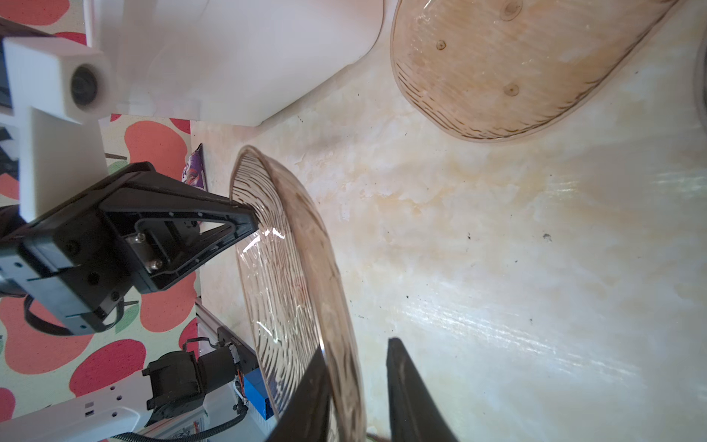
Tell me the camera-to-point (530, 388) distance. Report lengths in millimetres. 161
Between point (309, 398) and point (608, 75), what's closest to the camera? point (309, 398)
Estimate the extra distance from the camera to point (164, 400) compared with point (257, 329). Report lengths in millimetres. 196
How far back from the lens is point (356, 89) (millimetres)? 242
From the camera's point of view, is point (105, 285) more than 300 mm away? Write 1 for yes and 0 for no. 0
